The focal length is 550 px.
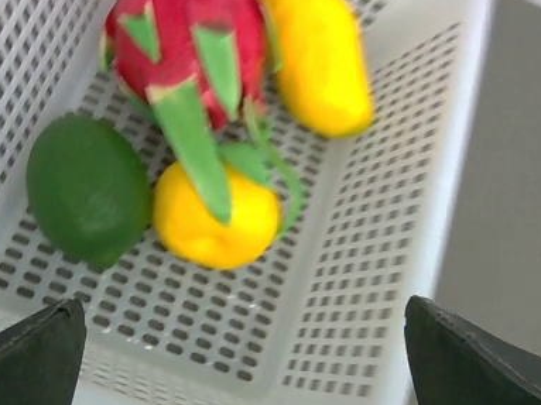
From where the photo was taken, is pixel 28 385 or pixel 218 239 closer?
pixel 28 385

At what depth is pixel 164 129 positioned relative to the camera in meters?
0.285

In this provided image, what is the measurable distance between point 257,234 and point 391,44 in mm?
197

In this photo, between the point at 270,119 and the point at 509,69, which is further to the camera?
the point at 509,69

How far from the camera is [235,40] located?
30.3cm

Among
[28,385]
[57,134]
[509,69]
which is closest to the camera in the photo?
[28,385]

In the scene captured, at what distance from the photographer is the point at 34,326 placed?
0.117 meters

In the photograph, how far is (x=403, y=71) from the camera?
15.45 inches

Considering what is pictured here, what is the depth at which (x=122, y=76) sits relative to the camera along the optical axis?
12.60 inches

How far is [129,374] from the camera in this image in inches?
10.81

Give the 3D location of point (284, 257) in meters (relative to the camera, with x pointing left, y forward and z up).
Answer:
(-0.009, 0.379, -0.038)

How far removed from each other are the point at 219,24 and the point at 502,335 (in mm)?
300

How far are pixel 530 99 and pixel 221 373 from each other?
361mm

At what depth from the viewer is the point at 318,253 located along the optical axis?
36.7cm

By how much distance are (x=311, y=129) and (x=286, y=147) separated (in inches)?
0.86

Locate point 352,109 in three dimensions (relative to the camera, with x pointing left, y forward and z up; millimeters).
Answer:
(-54, 378, 62)

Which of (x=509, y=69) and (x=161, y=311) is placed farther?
(x=509, y=69)

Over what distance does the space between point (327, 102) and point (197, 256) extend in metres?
0.139

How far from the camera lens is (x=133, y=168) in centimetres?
31.1

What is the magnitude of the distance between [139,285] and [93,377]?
0.104 meters

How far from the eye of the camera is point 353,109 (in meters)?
0.378

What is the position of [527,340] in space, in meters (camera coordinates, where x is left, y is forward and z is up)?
(-0.193, 0.418, -0.104)

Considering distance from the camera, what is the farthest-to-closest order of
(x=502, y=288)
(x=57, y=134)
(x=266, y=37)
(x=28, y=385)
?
(x=502, y=288), (x=266, y=37), (x=57, y=134), (x=28, y=385)
